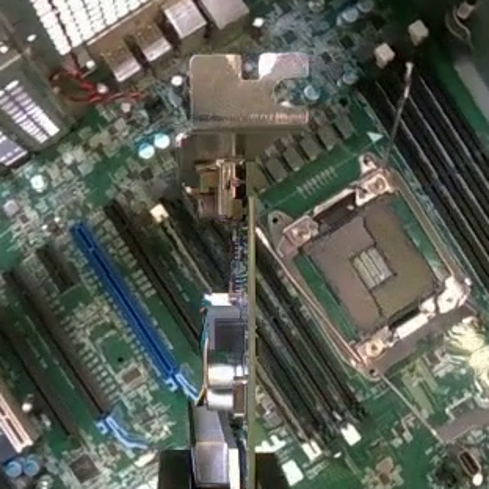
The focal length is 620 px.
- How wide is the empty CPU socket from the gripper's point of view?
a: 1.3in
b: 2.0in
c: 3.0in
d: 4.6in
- c: 3.0in
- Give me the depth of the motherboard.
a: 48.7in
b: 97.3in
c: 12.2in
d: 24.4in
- c: 12.2in
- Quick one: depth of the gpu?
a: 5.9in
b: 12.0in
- a: 5.9in
